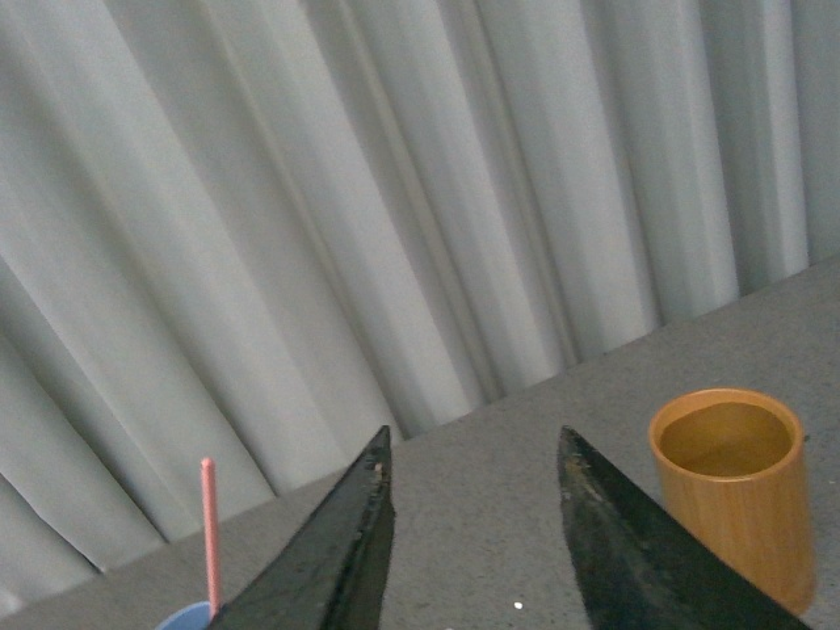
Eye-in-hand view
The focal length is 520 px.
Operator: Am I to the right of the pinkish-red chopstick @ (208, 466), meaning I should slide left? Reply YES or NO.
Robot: YES
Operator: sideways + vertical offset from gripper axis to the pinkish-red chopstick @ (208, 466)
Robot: 5.9 inches left, 7.4 inches down
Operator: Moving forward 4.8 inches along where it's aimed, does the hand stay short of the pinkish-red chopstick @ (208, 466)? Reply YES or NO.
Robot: YES
